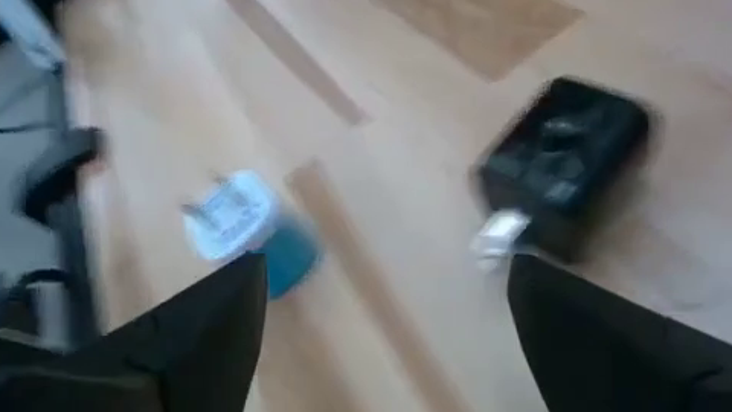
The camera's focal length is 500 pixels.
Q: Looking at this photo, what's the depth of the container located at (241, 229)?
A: 6.0in
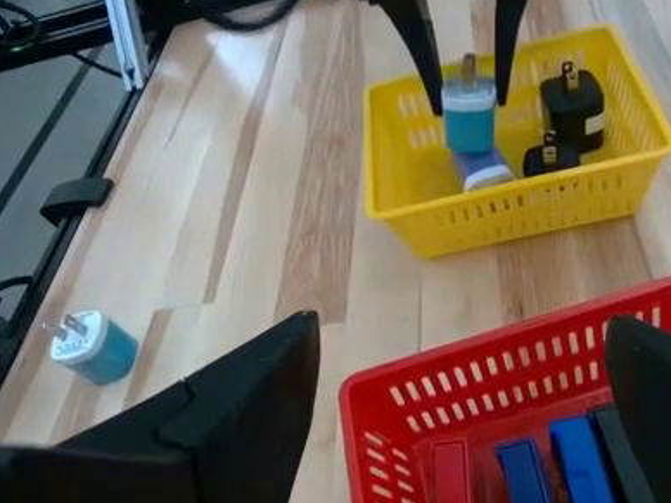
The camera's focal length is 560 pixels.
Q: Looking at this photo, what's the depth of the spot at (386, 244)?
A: 13.5in
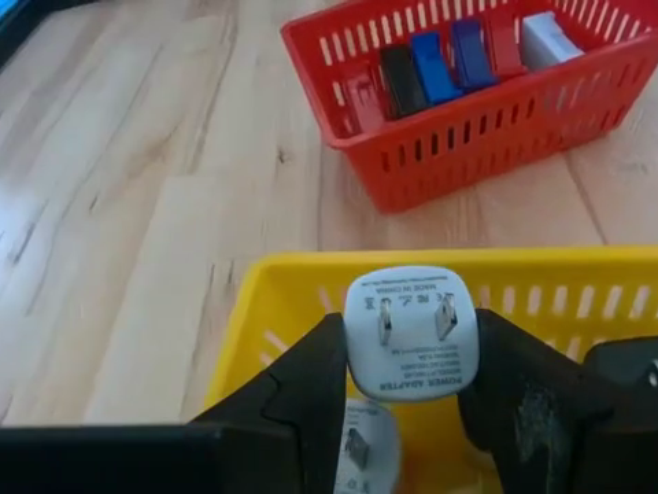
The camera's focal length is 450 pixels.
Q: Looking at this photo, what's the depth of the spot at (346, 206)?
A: 8.8in
